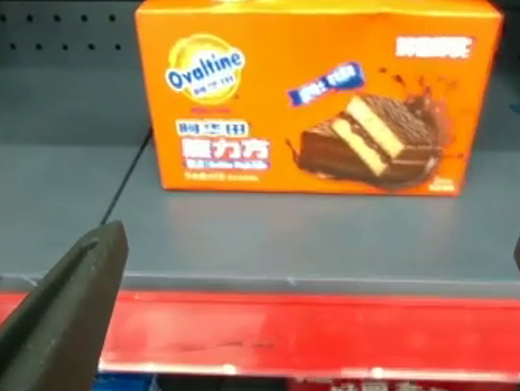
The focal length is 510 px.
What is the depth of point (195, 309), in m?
0.244
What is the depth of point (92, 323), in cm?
10.2
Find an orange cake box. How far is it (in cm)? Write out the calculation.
Pixel: (316, 89)
Opposite edges: (146, 88), (483, 96)
Apparent size = sqrt((483 - 146)^2 + (96 - 88)^2) = 337 px
Physical size ≈ 18.6 cm
Depth = focal length * physical size / apparent size = 510 * 18.6 / 337 = 28.1 cm
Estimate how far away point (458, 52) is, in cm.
26.9
